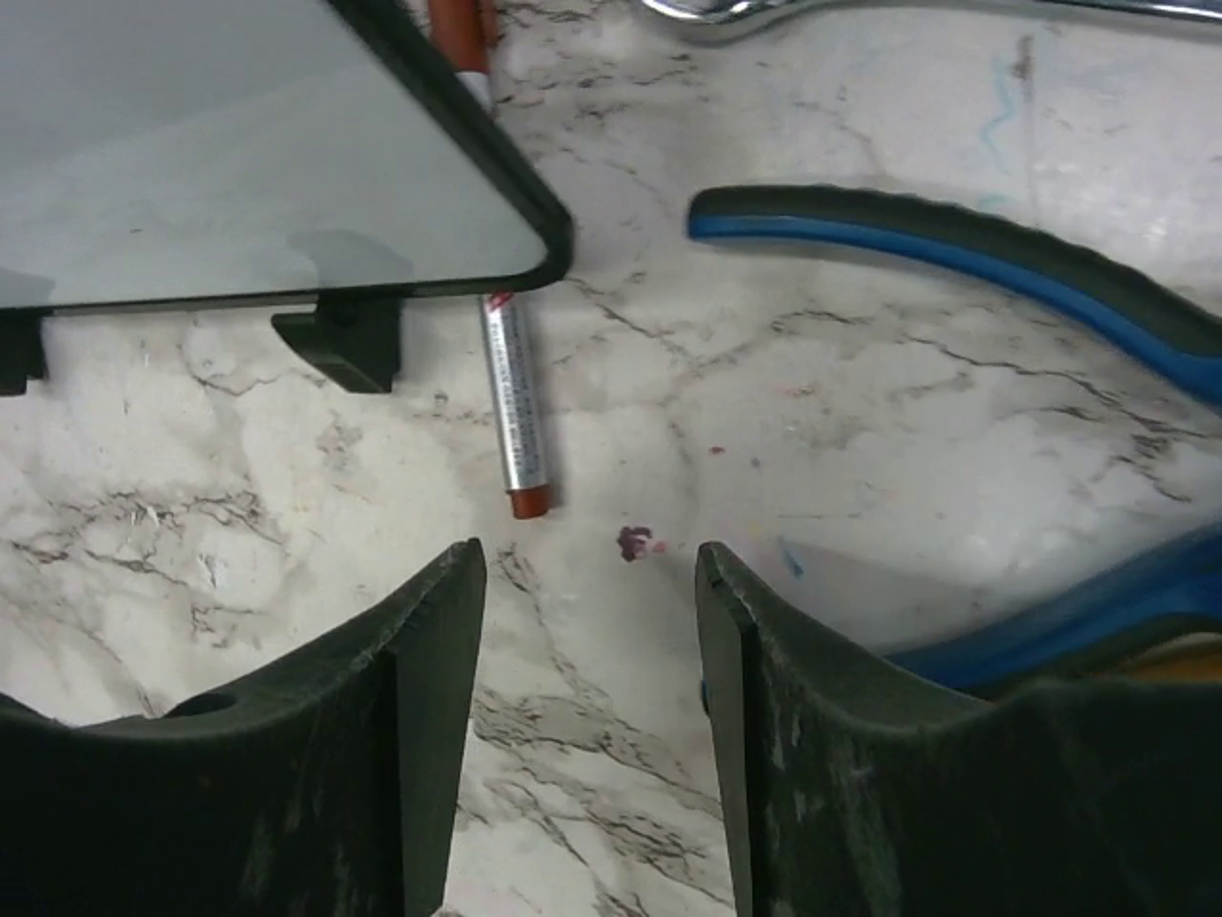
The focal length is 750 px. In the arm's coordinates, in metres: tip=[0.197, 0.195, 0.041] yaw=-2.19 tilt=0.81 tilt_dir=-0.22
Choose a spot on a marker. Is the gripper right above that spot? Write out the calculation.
Marker: at (464, 33)
Going straight down, the gripper lands at: (638, 531)
Gap right in the image: about -0.034 m
Gap up in the image: about 0.112 m
Image right, in the arm's axes = (cos(yaw), sin(yaw)) = (cos(-2.19), sin(-2.19)) = (-0.580, -0.814)
Image up, in the arm's axes = (-sin(yaw), cos(yaw)) = (0.814, -0.580)
Move = gap right * image right + gap up * image up = -0.034 * (-0.580, -0.814) + 0.112 * (0.814, -0.580) = (0.111, -0.037) m
Target = tip + move = (0.197, 0.195) + (0.111, -0.037) = (0.308, 0.158) m
Length of the move = sqrt(0.111^2 + (-0.037)^2) = 0.117 m
Lined up (within 0.02 m)? 0.117 >= 0.02, so no
